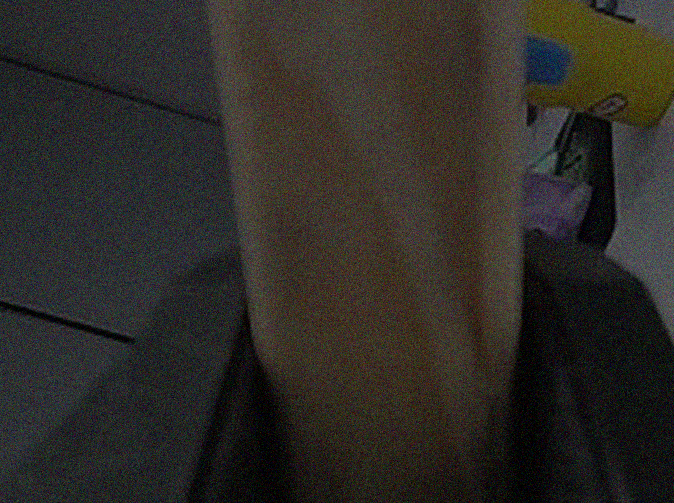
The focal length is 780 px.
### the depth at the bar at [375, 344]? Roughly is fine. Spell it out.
seven centimetres

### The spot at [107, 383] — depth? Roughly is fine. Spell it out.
seven centimetres

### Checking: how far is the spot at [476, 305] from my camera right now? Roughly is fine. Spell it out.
seven centimetres

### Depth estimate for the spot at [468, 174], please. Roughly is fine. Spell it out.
seven centimetres

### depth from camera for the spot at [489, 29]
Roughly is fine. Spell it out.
six centimetres

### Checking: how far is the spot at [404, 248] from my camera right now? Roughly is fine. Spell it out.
seven centimetres

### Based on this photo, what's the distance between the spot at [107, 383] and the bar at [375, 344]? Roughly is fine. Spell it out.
two centimetres

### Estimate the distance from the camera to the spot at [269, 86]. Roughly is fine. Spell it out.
six centimetres

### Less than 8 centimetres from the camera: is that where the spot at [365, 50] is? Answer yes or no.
yes

